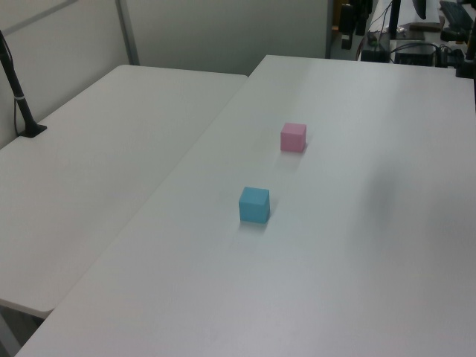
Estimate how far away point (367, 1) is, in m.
1.016
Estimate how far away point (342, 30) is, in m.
0.997
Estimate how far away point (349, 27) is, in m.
0.984
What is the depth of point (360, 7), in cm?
100.0
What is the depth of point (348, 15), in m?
0.973
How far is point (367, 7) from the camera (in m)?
1.024
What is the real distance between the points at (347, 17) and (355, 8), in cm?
3.3
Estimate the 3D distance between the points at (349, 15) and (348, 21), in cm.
1.4
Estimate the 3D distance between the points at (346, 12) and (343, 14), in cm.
0.8
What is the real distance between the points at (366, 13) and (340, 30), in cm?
10.6
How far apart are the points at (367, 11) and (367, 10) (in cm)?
0.4
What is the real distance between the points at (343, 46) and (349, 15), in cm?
7.9
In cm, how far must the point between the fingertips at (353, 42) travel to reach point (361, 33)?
4.4
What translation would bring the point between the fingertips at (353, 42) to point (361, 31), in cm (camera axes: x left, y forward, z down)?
-2.3, 2.1, -3.2
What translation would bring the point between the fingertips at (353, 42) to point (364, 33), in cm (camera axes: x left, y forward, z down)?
-3.0, 2.1, -2.6
